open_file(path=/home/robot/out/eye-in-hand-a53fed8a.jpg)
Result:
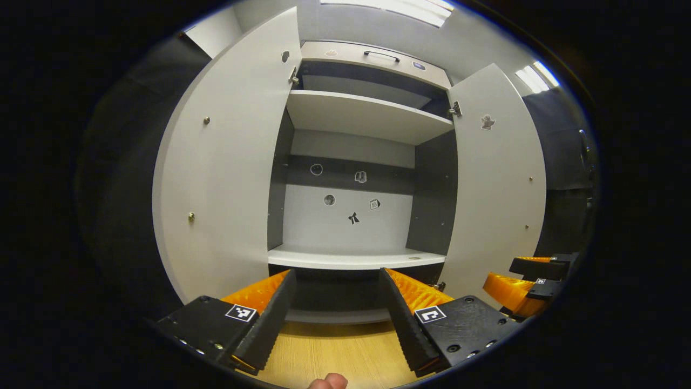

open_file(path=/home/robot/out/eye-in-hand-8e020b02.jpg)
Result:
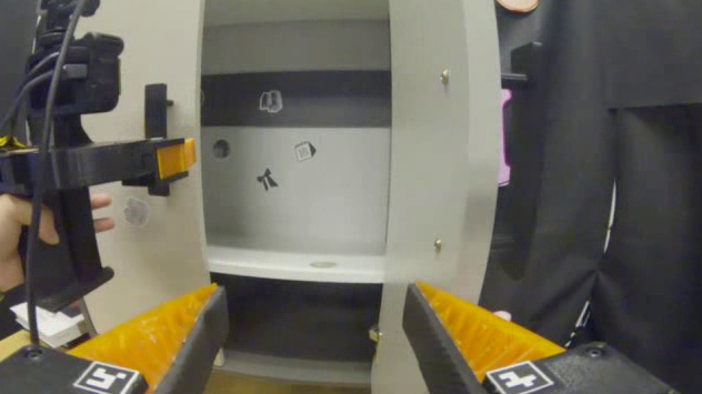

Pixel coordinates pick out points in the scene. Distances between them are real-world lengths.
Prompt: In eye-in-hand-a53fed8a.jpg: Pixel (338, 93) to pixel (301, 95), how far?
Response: 6.6 cm.

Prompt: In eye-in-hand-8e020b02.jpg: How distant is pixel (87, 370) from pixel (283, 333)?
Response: 56.1 cm.

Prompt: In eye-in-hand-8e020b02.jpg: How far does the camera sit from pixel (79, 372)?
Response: 6.3 cm.

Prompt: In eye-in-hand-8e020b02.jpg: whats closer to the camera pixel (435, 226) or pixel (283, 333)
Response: Pixel (435, 226).

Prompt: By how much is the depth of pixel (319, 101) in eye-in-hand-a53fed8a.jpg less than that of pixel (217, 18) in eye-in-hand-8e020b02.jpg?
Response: 26.0 cm.

